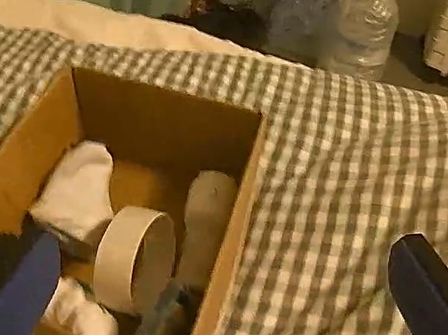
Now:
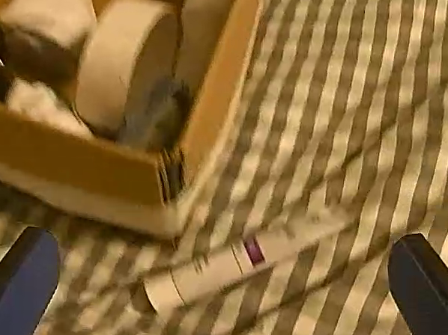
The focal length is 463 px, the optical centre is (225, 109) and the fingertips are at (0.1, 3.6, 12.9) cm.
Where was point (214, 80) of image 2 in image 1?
[214, 285]
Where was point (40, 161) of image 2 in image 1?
out of view
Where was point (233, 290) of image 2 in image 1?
out of view
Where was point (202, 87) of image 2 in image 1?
[205, 296]
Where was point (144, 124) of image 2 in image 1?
[156, 318]
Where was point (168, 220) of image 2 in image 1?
out of view
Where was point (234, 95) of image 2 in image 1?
[229, 284]
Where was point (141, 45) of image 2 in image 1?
[141, 254]
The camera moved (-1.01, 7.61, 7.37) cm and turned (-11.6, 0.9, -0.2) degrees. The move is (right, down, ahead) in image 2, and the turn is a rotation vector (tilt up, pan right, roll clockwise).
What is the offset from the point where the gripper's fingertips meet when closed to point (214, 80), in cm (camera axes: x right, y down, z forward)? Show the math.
In image 1: (214, 285)
Lens distortion: too large to triangulate
Depth ≈ 20.0 cm
Right of the camera = (x - centre x) · depth / focal length = (214 - 225) · 20.0 / 463 = -0.5 cm
Down from the camera = (y - centre y) · depth / focal length = (80 - 109) · 20.0 / 463 = -1.3 cm
Offset = (right, down, depth) - fingertips = (-0.5, -1.3, 20.0) - (0.1, 3.6, 12.9) = (-0.6, -4.9, 7.1) cm
If I closed now, would that point be between the fingertips? no
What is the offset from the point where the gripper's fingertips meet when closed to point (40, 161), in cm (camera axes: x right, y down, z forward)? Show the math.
In image 1: out of view, so can't triangulate
Depth ≈ 19.5 cm
Right of the camera ≈ -8.3 cm
Down from the camera ≈ 2.4 cm
Offset = (right, down, depth) - fingertips = (-8.3, 2.4, 19.5) - (0.1, 3.6, 12.9) = (-8.4, -1.2, 6.6) cm
If I closed now, would that point be between the fingertips? no
